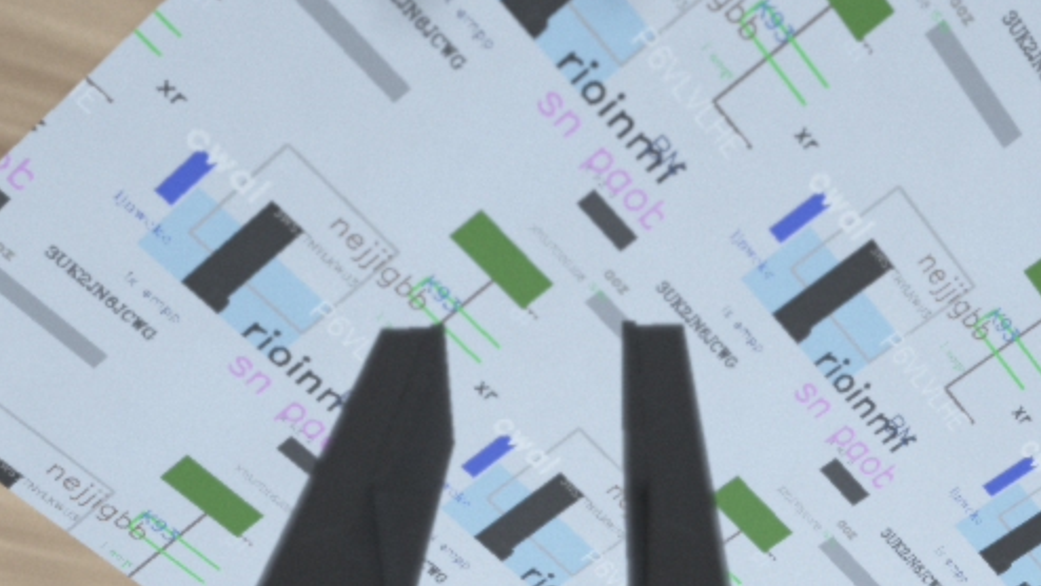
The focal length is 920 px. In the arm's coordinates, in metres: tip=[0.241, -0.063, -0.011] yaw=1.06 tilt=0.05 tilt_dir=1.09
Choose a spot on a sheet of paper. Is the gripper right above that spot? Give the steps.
Sheet of paper: pixel (787, 119)
Going straight down, the gripper lands at: (539, 255)
Error right in the image ~ 0.044 m
Error up in the image ~ 0.025 m
Image right, in the arm's axes = (cos(yaw), sin(yaw)) = (cos(1.06), sin(1.06)) = (0.489, 0.872)
Image up, in the arm's axes = (-sin(yaw), cos(yaw)) = (-0.872, 0.489)
Move = error right * image right + error up * image up = 0.044 * (0.489, 0.872) + 0.025 * (-0.872, 0.489) = (0.000, 0.051) m
Goal = tip + move = (0.241, -0.063) + (0.000, 0.051) = (0.241, -0.012) m
Distance to move = sqrt(0.000**2 + 0.051**2) = 0.051 m
Lined up (within 0.02 m)? 0.051 >= 0.02, so no
